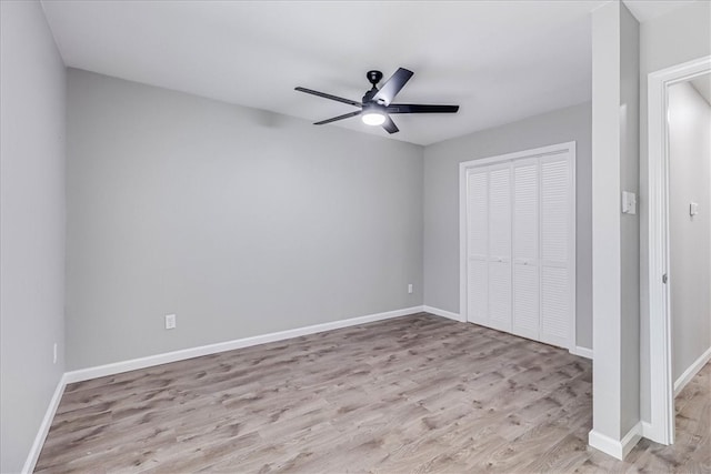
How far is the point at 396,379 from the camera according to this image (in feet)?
9.21

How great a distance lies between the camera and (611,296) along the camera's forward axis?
1858 mm

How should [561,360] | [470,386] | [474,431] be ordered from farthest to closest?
[561,360] → [470,386] → [474,431]

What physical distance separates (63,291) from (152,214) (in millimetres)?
875

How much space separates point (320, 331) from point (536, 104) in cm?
344

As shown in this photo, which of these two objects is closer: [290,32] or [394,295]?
[290,32]

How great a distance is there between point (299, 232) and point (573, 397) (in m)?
2.96

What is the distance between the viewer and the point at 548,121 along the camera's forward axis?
144 inches

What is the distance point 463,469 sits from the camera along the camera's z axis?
1740mm

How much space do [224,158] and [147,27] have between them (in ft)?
4.45

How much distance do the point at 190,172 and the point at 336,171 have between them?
168 cm

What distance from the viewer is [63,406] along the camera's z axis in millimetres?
2340

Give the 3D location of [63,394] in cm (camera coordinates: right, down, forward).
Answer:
(-218, 118, 251)

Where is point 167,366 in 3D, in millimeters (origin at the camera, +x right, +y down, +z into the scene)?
(-1706, 1178, 3043)

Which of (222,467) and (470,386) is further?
(470,386)

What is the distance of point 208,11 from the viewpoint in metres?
2.03

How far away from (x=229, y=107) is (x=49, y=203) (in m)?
1.82

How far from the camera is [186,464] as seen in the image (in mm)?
1781

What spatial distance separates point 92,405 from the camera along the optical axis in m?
2.37

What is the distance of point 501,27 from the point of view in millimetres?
2162

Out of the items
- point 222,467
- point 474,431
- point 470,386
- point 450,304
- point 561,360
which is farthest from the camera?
point 450,304

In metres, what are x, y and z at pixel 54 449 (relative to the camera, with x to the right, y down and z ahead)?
(-1.71, 1.20, 1.91)
